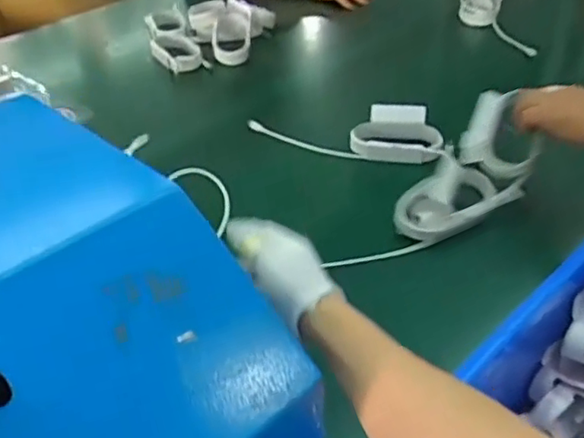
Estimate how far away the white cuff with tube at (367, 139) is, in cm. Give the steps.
Opposite edges: (249, 129), (437, 129)
Real span ≈ 28.7 cm
Apparent span = 437 - 249 = 188 px
Focal length ≈ 600 px
Distance = focal length · real span / apparent span = 600 · 28.7 / 188 = 91.6 cm
